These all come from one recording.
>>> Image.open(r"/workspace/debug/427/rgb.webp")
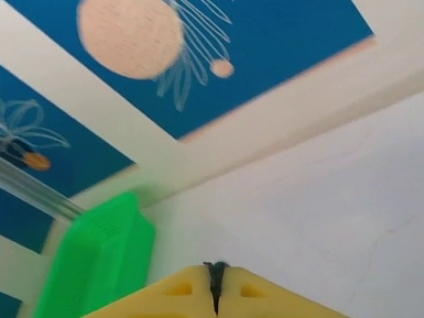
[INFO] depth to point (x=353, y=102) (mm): 741
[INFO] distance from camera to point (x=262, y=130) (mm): 817
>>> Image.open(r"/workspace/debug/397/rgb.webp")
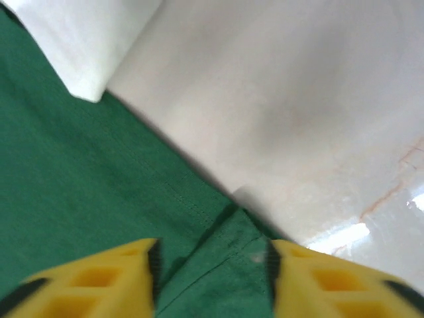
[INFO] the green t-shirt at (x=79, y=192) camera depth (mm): 166
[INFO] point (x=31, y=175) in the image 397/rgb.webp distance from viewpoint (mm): 175
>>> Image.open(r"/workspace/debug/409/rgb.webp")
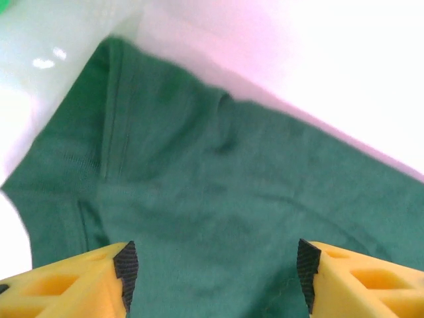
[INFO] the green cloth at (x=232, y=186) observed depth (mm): 151
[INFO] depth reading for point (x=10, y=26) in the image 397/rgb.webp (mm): 135
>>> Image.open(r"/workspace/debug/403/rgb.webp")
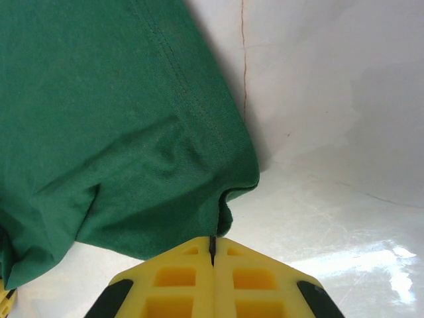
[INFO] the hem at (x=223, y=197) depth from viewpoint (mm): 139
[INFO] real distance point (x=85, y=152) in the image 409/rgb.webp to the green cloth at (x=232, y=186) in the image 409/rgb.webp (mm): 81
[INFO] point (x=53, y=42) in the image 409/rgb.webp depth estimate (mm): 125
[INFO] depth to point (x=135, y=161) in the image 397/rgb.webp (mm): 145
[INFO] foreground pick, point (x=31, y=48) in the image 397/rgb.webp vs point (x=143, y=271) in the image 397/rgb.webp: point (x=143, y=271) in the image 397/rgb.webp
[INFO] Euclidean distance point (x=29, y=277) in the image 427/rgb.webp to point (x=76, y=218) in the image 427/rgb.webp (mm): 168
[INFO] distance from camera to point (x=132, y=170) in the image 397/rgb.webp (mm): 147
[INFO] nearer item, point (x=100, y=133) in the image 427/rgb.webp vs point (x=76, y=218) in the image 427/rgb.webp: point (x=100, y=133) in the image 427/rgb.webp
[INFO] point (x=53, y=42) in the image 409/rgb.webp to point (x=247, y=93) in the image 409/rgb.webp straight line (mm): 100
